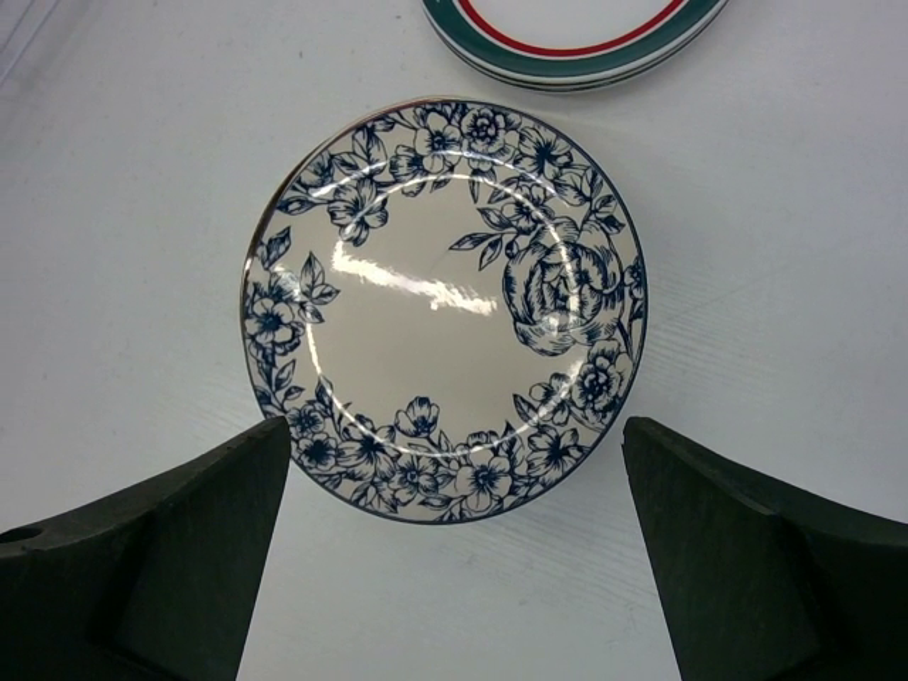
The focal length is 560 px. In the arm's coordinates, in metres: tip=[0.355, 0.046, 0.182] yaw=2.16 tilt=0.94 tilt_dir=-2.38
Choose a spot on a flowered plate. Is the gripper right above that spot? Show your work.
Flowered plate: at (443, 311)
Spot straight below the gripper: (517, 411)
Error right in the picture ≈ -0.038 m
Error up in the picture ≈ 0.052 m
Picture right, in the arm's axes = (cos(yaw), sin(yaw)) = (cos(2.16), sin(2.16)) = (-0.556, 0.831)
Picture up, in the arm's axes = (-sin(yaw), cos(yaw)) = (-0.831, -0.556)
Move = error right · picture right + error up · picture up = -0.038 · (-0.556, 0.831) + 0.052 · (-0.831, -0.556) = (-0.022, -0.060) m
New position = tip + move = (0.355, 0.046) + (-0.022, -0.060) = (0.333, -0.014) m
Distance to move = √((-0.022)² + (-0.060)²) = 0.064 m
Lined up (within 0.02 m)? 0.064 ≥ 0.02, so no
